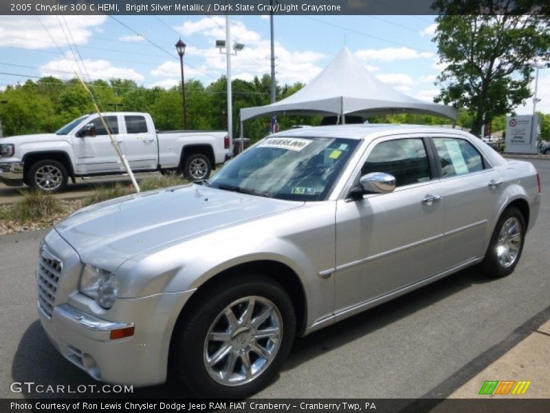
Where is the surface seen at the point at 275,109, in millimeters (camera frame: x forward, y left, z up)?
(14250, -11, 3015)

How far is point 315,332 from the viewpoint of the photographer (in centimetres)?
371

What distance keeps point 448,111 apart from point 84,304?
14.5 m

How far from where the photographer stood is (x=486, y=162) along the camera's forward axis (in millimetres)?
4648

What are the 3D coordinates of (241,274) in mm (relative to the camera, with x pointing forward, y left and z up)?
(2701, 197, -405)

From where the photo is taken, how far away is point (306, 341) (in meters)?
3.56

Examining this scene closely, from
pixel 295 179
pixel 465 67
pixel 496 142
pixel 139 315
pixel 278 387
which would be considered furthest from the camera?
pixel 496 142

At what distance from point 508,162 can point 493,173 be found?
1.93 feet

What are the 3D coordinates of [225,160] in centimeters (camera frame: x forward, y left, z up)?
(1376, 150, 138)

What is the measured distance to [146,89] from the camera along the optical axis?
7875 centimetres

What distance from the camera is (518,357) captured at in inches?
125

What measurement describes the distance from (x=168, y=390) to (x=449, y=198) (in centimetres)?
274

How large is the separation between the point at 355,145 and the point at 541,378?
2022 mm

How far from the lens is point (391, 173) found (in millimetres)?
3686

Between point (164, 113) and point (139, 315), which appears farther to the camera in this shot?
point (164, 113)

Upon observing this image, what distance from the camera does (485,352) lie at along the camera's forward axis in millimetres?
3318

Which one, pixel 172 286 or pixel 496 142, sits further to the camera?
pixel 496 142

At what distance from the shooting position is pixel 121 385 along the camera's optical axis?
244 cm

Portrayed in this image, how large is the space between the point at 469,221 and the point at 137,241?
9.97 ft

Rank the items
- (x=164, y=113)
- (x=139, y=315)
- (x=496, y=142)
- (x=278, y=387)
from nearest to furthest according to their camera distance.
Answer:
1. (x=139, y=315)
2. (x=278, y=387)
3. (x=496, y=142)
4. (x=164, y=113)

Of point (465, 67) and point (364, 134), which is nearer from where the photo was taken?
point (364, 134)

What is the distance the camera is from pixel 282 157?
3.80 meters

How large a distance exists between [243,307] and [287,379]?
65 cm
